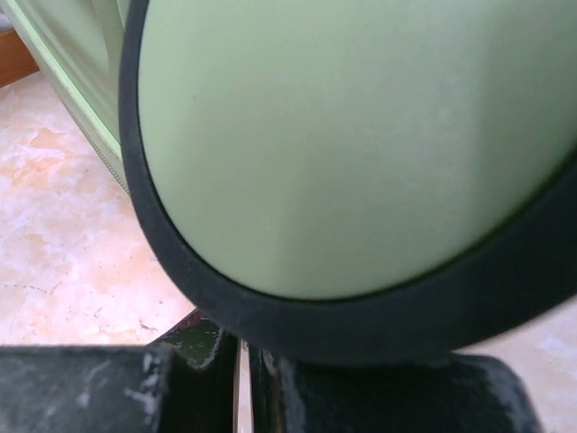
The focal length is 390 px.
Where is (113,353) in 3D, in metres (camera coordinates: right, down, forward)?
(-0.015, 0.012, 0.032)

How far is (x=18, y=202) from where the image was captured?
11.65 inches

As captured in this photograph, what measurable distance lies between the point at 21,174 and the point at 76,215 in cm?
7.9

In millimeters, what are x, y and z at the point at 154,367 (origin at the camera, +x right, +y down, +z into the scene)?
(-11, 13, 32)

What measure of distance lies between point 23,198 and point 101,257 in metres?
0.099

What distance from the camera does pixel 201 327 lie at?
0.087m

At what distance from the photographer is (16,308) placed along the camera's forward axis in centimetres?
23.8

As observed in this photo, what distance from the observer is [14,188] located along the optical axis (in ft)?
1.003

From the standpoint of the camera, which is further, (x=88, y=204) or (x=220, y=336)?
(x=88, y=204)

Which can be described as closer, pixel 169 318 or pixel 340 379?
pixel 340 379

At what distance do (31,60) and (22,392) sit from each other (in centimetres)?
50.6

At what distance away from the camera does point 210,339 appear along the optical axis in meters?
0.077

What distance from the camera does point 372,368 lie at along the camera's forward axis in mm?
34

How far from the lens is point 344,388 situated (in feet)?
0.106

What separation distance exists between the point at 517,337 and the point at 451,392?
0.811 ft

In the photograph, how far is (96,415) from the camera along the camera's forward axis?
0.029 m

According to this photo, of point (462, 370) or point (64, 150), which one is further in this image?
point (64, 150)

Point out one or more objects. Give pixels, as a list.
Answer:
- black-rimmed wheel (379,152)
